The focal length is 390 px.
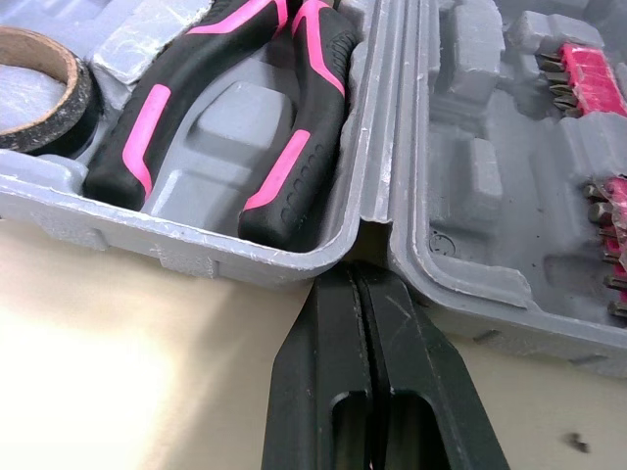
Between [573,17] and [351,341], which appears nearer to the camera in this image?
[351,341]

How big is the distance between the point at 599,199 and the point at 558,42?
3.17 inches

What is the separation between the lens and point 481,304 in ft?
0.251

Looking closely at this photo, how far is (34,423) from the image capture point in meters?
0.081

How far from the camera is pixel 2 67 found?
0.099m

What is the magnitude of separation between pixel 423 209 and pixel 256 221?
36 millimetres

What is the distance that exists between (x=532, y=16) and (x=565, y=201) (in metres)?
0.092

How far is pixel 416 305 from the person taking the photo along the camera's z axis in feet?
0.228

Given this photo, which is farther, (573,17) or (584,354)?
(573,17)

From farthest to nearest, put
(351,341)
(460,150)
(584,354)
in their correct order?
(460,150) > (584,354) > (351,341)

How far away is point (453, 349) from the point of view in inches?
2.56

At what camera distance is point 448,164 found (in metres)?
0.122

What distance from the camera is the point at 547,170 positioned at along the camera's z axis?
12.5cm

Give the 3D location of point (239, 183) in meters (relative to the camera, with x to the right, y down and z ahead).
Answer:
(-0.021, -0.014, 0.104)

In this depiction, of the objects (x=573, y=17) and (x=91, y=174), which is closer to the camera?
(x=91, y=174)

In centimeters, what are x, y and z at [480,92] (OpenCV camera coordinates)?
(5.6, -4.9, 13.1)

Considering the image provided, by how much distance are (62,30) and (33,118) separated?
4.4 centimetres

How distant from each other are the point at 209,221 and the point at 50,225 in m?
0.034

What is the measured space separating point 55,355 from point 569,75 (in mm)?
183

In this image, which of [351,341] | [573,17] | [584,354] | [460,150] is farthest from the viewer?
[573,17]

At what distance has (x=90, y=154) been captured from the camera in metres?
0.096

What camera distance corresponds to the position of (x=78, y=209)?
2.66 inches

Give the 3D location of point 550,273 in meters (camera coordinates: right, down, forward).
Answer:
(0.066, 0.010, 0.108)
